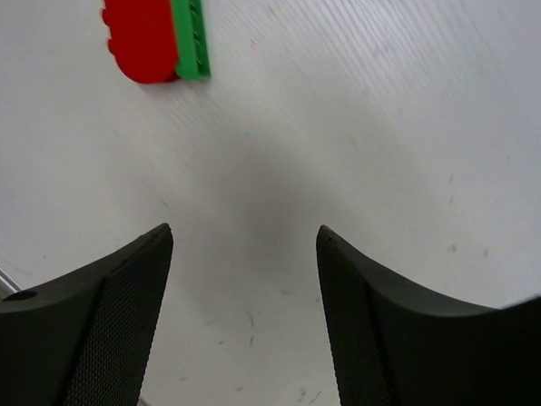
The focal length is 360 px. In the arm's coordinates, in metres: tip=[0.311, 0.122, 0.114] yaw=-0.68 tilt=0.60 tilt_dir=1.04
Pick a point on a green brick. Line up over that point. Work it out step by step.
Green brick: at (190, 24)
Going straight down, the gripper lands at: (265, 174)
Offset right in the image ~ -0.038 m
Offset up in the image ~ 0.091 m
Image right, in the arm's axes = (cos(yaw), sin(yaw)) = (cos(-0.68), sin(-0.68)) = (0.778, -0.629)
Image up, in the arm's axes = (-sin(yaw), cos(yaw)) = (0.629, 0.778)
Move = offset right * image right + offset up * image up = -0.038 * (0.778, -0.629) + 0.091 * (0.629, 0.778) = (0.028, 0.095) m
New position = tip + move = (0.311, 0.122) + (0.028, 0.095) = (0.339, 0.217) m
Distance to move = sqrt(0.028**2 + 0.095**2) = 0.099 m
Lined up before the move (within 0.02 m)? 0.099 >= 0.02, so no
